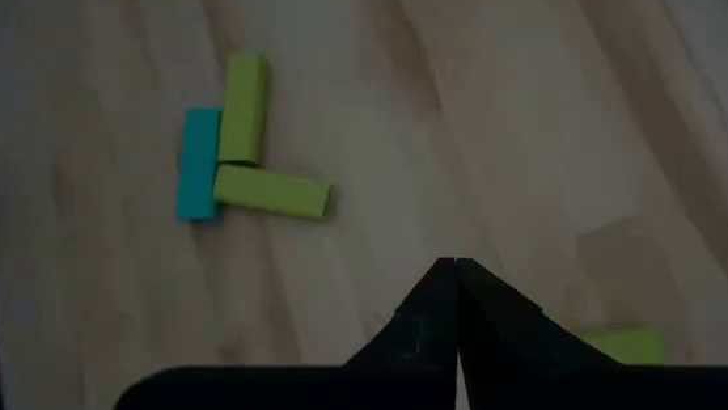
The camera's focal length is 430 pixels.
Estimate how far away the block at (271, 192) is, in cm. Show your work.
Physical size ≈ 2.4 cm
Edge pixels: (268, 210), (275, 173)
Size in pixels = √((275 − 268)² + (210 − 173)²) = 38 px
Depth = focal length × physical size ÷ size in pixels = 430 × 2.4 ÷ 38 = 27.2 cm
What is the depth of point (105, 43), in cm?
31.8
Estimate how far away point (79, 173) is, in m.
0.299
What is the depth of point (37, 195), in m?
0.299
